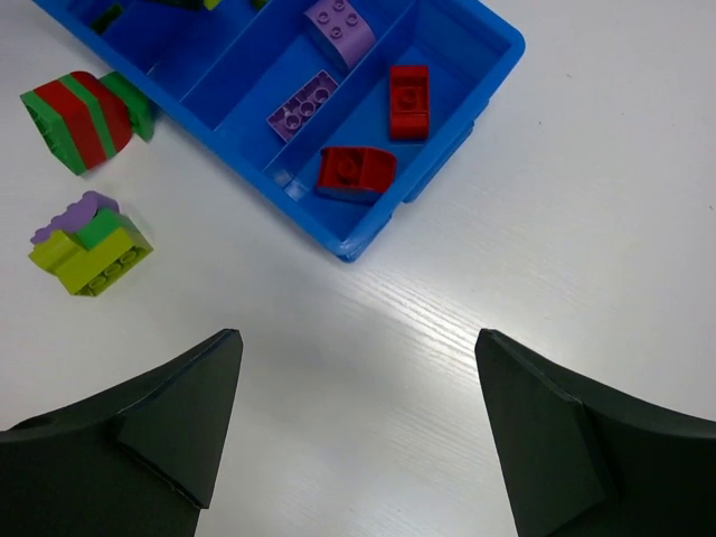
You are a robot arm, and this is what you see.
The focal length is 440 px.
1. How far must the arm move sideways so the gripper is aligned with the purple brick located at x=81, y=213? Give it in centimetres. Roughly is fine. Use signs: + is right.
-22
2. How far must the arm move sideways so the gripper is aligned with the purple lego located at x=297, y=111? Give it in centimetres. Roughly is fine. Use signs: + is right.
-5
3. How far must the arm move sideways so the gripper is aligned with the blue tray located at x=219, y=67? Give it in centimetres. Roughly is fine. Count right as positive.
-11
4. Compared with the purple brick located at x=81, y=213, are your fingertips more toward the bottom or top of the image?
bottom
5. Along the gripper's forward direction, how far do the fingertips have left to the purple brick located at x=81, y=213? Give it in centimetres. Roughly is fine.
18
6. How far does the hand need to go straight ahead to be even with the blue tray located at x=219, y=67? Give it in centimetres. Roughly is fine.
26
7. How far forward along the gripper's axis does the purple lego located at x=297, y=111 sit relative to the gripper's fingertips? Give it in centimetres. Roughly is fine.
26
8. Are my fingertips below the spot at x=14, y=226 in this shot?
yes
